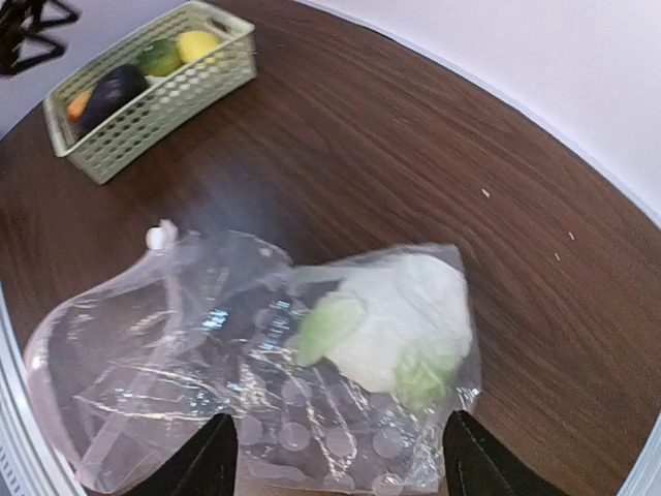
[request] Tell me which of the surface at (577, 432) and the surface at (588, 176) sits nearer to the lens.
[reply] the surface at (577, 432)
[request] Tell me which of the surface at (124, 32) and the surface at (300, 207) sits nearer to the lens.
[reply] the surface at (300, 207)
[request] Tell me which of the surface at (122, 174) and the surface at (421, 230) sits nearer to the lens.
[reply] the surface at (421, 230)
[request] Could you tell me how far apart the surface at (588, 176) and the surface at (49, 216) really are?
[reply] about 73.8 cm
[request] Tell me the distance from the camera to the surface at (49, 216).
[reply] about 38.1 cm
